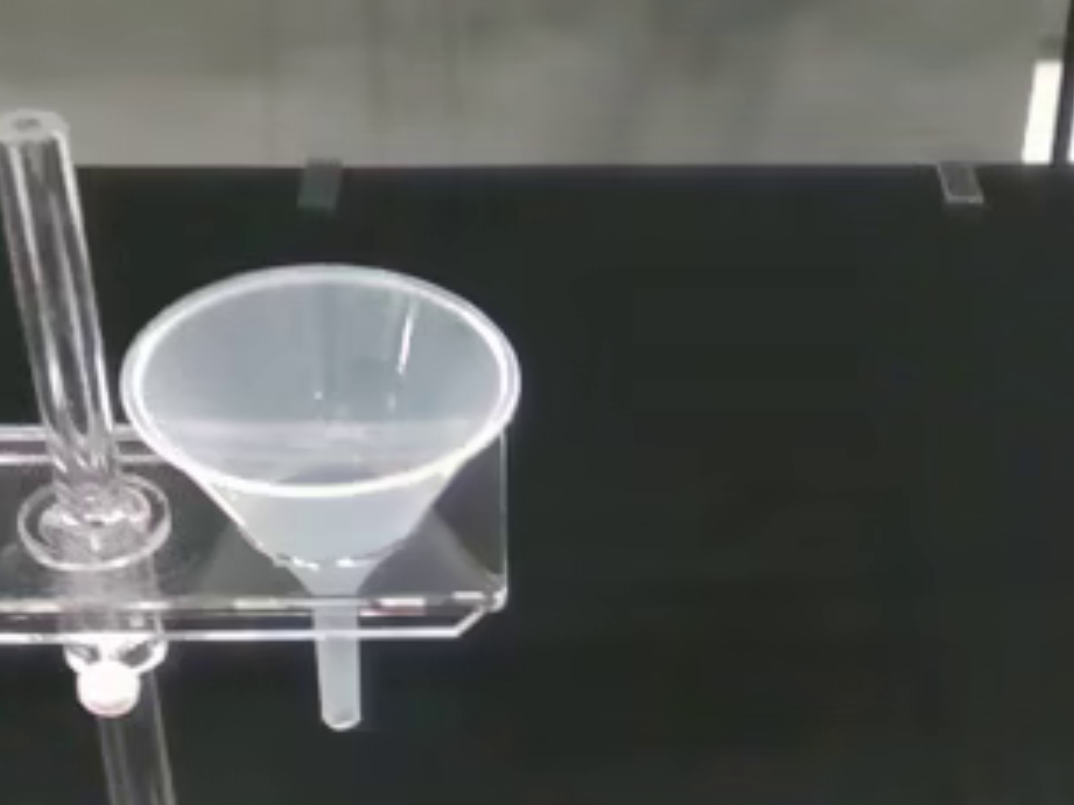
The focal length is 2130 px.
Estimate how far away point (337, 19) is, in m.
1.21
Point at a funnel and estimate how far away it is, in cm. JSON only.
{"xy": [323, 425], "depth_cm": 53.3}
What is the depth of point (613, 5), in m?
1.21
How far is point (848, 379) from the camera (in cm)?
91.3
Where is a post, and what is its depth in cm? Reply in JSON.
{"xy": [78, 341], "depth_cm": 48.4}
